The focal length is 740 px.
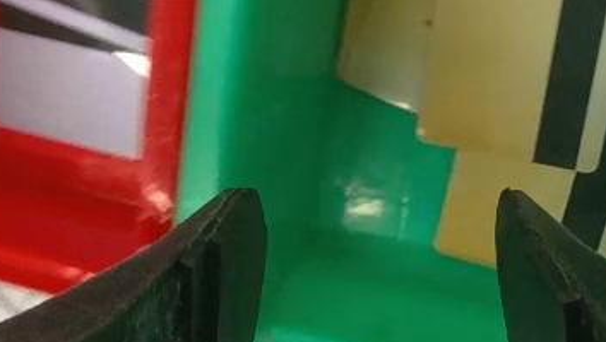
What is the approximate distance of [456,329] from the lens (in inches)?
8.55

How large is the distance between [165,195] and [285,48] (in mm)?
45

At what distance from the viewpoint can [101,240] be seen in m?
0.242

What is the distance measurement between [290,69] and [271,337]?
75 mm

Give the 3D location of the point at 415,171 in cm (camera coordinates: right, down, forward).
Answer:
(3.6, 0.0, 23.1)

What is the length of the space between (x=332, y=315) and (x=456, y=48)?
8.5 centimetres

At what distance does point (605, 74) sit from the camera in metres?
0.199

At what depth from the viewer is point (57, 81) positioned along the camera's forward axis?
26.0 cm

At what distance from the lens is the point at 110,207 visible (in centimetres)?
25.7

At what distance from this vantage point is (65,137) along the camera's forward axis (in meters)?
0.266

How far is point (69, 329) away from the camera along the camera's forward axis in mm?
85

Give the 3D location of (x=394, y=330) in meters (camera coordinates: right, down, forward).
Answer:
(0.027, 0.045, 0.215)

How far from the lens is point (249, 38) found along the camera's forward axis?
16.0 cm

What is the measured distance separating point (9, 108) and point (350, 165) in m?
0.121

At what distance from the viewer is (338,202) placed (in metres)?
0.242

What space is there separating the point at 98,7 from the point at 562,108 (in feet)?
0.491

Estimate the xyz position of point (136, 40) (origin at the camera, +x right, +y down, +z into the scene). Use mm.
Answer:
(-53, -43, 246)

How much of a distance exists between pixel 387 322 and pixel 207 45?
10.3 cm
